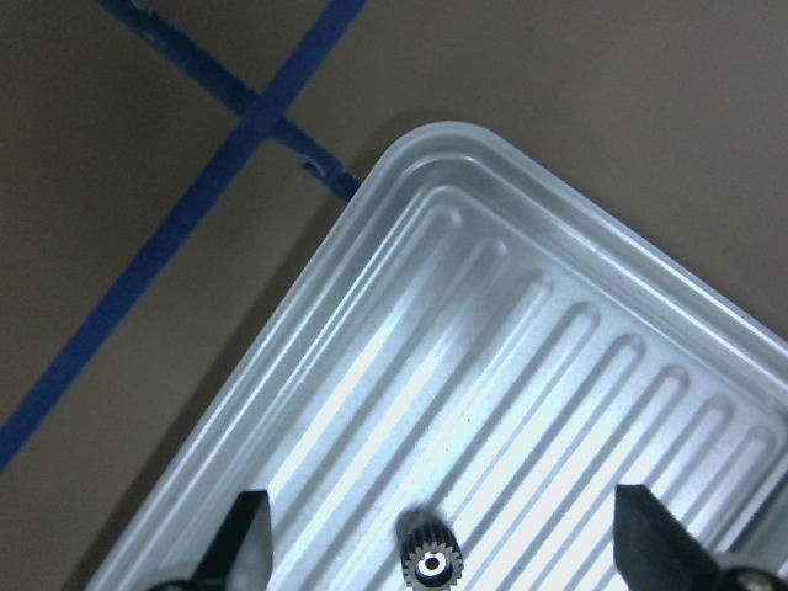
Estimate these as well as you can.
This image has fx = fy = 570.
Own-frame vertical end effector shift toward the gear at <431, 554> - Down.
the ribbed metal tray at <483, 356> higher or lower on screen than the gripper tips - Higher.
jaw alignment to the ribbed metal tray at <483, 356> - 18 mm right, then 33 mm up.
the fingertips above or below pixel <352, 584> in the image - Above.
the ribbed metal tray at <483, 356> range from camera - 201 mm.
